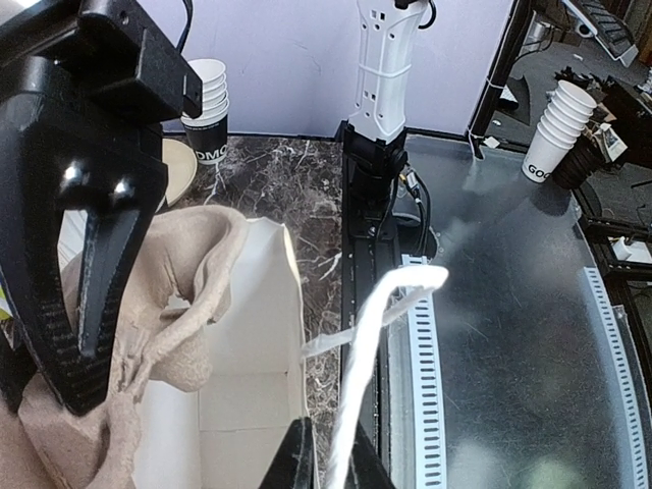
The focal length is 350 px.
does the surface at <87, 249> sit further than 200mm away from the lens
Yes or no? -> no
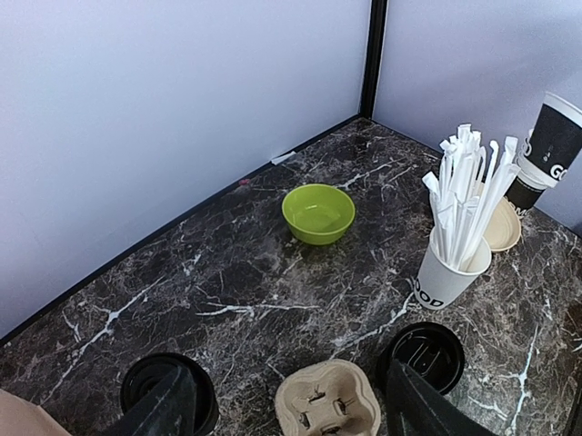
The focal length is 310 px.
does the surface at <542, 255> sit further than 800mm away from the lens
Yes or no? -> no
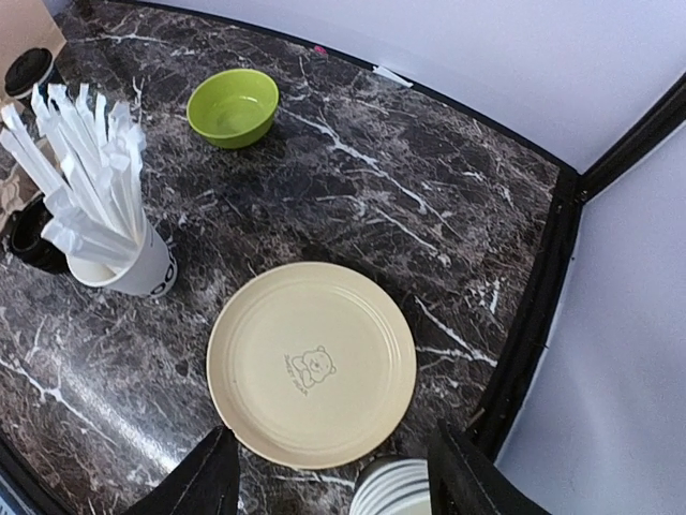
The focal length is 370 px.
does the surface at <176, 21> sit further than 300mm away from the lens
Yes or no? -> yes
